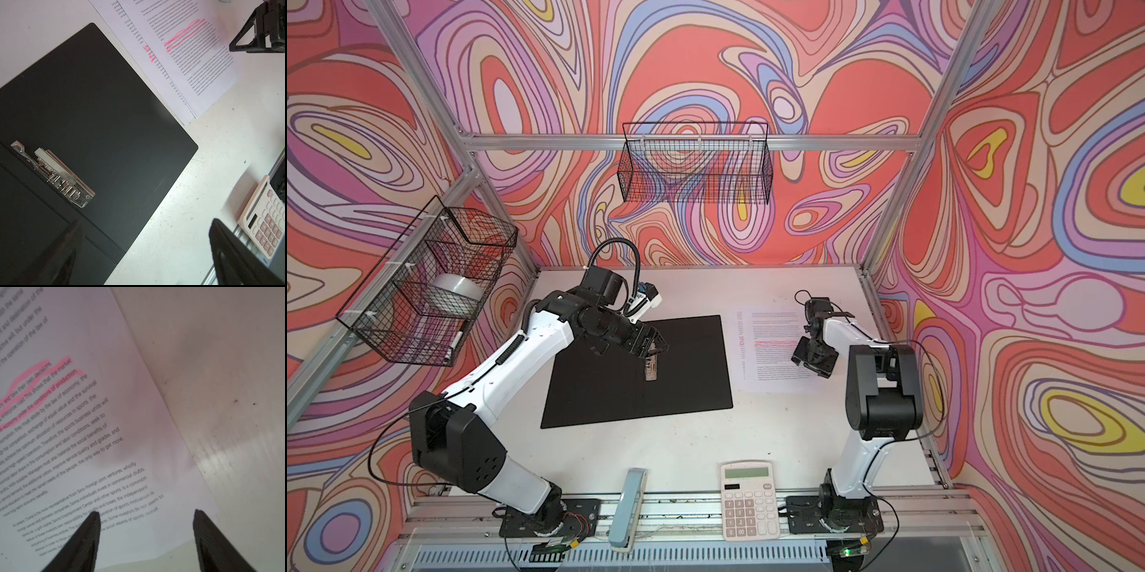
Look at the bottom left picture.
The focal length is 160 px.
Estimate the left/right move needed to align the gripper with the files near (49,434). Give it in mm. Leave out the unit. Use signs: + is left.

72

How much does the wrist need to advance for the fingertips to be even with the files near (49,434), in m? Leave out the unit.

0.046

